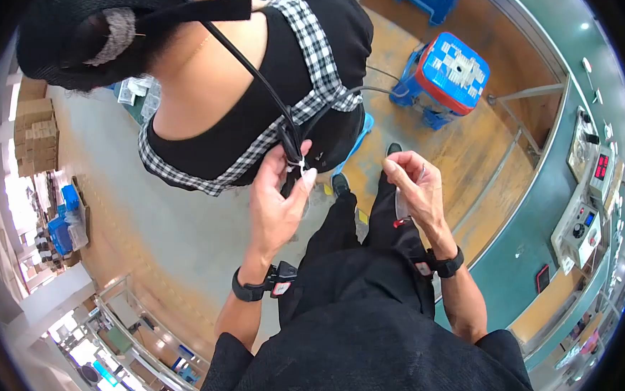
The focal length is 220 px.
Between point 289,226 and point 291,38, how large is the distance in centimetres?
20.8

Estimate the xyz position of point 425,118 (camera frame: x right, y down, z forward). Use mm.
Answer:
(664, -444, 1103)

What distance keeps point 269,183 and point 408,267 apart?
318 mm

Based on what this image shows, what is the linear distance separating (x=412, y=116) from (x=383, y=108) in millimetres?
177

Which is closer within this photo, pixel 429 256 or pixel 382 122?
pixel 429 256

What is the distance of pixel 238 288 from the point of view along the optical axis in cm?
28.7

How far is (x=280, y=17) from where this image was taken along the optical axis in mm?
160

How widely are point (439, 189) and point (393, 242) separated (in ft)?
0.732

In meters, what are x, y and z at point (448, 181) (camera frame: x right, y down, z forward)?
(0.877, -0.083, 1.214)

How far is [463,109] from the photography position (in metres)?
0.674

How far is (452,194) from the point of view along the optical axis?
1237 millimetres

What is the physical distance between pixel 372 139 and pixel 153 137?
3.938 ft

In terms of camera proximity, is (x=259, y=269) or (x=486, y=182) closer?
(x=259, y=269)

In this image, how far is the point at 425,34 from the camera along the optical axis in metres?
0.985

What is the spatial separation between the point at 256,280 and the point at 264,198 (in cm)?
11.8

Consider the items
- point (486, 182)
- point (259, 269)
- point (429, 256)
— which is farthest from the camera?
point (486, 182)

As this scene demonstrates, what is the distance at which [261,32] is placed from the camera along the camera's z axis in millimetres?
161

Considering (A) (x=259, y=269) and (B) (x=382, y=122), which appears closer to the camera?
(A) (x=259, y=269)

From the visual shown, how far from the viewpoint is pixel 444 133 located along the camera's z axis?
1118 mm

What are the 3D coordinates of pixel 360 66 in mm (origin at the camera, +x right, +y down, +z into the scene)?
(64, -170, 249)

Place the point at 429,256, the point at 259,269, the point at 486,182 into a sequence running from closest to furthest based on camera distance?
1. the point at 259,269
2. the point at 429,256
3. the point at 486,182

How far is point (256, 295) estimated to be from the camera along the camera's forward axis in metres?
0.289

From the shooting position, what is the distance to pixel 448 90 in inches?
25.51
